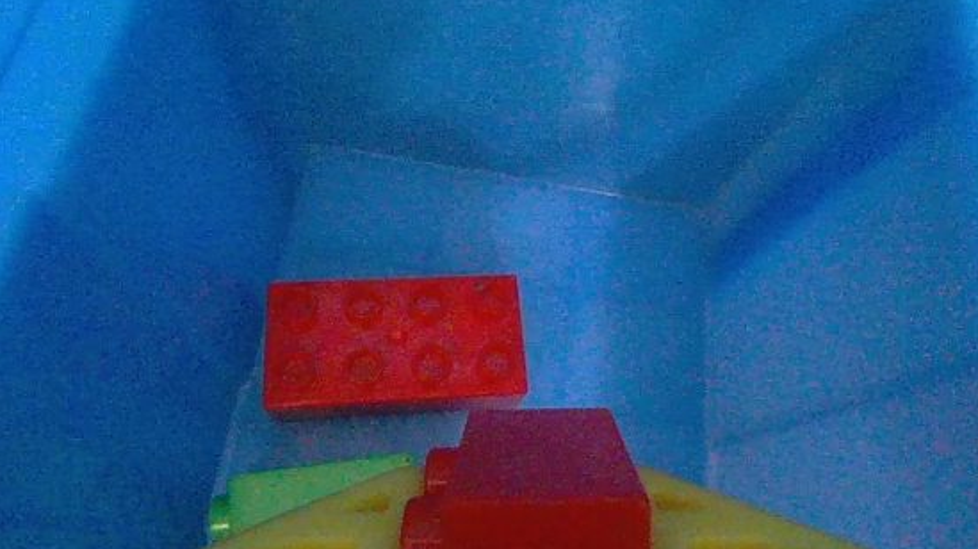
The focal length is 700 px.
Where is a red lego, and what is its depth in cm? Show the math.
Location: (529, 533)
Edges: (401, 537), (651, 537)
Apparent size = 651 - 401 = 250 px
Physical size ≈ 2.4 cm
Distance = focal length * physical size / apparent size = 700 * 2.4 / 250 = 6.7 cm
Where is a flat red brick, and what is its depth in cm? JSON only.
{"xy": [392, 343], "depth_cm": 17.3}
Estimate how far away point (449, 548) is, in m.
0.06
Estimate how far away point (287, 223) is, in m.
0.20
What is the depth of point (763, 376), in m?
0.17
